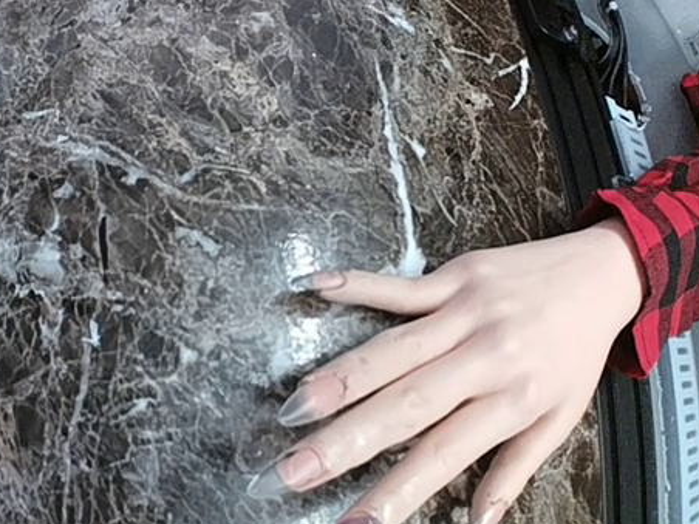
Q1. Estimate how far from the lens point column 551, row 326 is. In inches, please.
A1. 7.5 inches.

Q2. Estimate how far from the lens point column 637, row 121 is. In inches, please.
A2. 14.5 inches.

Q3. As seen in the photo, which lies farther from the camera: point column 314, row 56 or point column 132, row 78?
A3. Point column 314, row 56.

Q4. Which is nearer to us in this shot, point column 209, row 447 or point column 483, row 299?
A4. Point column 209, row 447.

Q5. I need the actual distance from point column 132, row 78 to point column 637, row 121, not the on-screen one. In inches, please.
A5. 14.4 inches.

